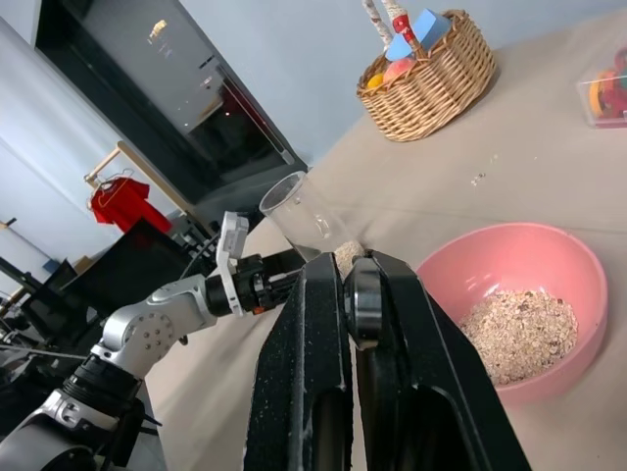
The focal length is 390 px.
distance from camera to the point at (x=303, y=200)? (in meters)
0.418 m

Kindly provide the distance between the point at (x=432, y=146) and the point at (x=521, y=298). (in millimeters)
314 mm

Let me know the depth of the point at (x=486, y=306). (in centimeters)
29.3 cm

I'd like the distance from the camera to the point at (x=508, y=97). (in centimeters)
50.1 cm

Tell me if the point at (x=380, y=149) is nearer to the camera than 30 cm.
no

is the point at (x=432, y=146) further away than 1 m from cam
no

